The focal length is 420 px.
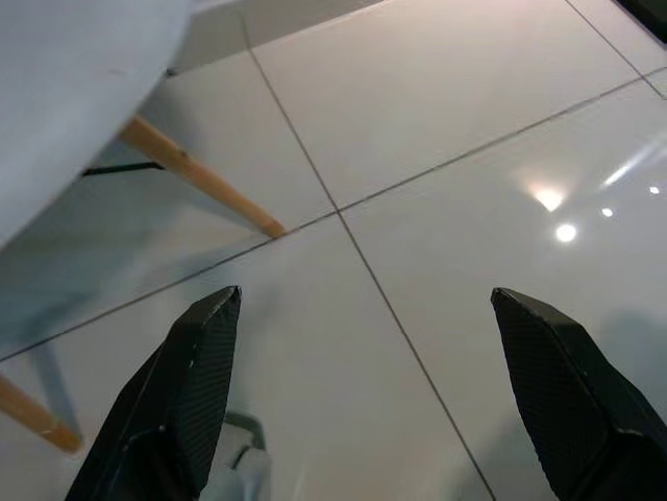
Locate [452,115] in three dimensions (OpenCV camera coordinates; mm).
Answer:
(221, -243, 789)

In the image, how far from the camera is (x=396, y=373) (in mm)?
582

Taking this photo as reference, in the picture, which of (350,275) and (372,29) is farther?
(372,29)

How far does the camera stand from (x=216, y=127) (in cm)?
78.8

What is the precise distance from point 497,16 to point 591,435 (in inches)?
39.53

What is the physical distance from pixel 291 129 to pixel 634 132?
0.64 m

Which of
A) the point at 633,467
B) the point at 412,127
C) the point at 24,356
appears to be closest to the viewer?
the point at 633,467

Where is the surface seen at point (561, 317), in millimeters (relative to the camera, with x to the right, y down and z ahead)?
(47, 15, 88)

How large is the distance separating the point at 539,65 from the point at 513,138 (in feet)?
0.62

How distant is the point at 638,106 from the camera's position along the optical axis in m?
0.80

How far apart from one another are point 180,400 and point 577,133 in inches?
34.86

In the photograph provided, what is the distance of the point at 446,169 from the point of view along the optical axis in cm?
74.4

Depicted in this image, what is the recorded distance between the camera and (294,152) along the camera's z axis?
30.02 inches

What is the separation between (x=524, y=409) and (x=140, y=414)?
79 mm

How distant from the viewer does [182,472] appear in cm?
7.2

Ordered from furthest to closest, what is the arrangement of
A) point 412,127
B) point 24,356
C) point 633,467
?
1. point 412,127
2. point 24,356
3. point 633,467

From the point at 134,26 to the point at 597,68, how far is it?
894 mm

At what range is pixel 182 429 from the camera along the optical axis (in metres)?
0.07

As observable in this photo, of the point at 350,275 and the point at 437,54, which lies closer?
the point at 350,275

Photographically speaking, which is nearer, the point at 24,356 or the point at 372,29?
the point at 24,356

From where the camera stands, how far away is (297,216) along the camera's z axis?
700 millimetres

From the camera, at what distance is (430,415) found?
1.826ft

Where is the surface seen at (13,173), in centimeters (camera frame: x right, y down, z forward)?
(-16.1, -3.6, 21.0)
